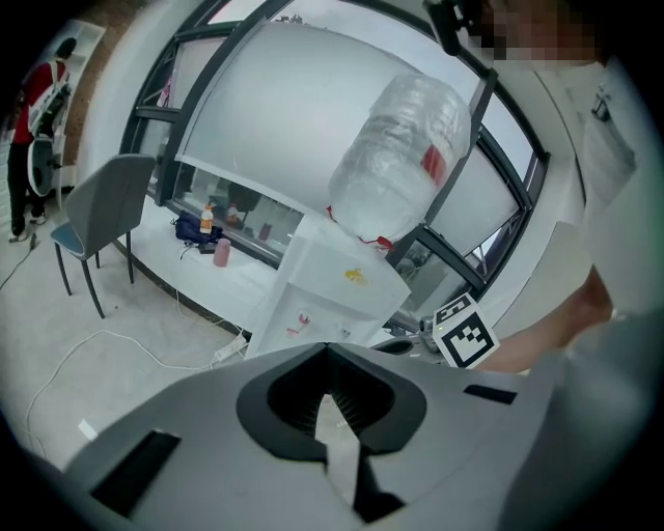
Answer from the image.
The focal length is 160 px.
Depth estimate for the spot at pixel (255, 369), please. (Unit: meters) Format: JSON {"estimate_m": 0.067}
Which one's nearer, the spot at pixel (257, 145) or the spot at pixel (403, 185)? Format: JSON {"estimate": "spot at pixel (403, 185)"}
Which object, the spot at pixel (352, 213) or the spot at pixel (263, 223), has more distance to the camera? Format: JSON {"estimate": "spot at pixel (263, 223)"}
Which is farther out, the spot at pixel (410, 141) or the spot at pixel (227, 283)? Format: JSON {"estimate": "spot at pixel (227, 283)"}
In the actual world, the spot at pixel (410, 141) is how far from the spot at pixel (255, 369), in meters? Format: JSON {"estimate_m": 0.396}
